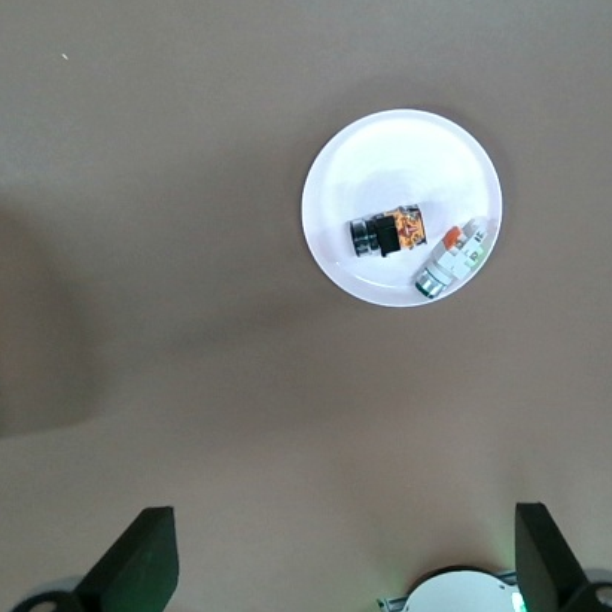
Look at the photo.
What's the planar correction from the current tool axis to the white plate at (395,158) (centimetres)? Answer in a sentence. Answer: Shift it 2.5cm to the right and 15.1cm up.
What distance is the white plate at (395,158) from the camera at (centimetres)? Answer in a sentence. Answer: The white plate at (395,158) sits about 52.7cm away.
